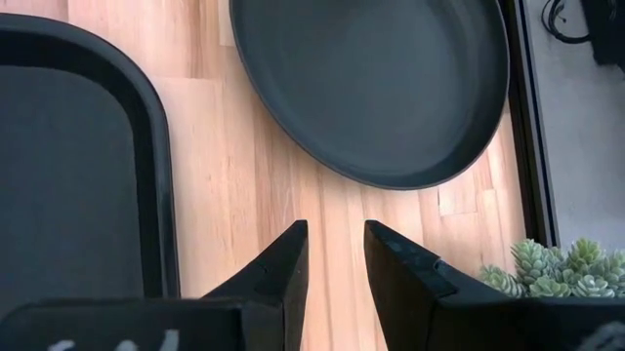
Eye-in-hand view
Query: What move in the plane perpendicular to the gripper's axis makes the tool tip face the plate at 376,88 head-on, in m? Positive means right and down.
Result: 0.046, -0.032
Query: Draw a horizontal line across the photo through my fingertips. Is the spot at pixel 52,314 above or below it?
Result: below
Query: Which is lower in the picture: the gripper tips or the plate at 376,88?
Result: the gripper tips
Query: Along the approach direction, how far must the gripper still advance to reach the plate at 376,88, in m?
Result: 0.189
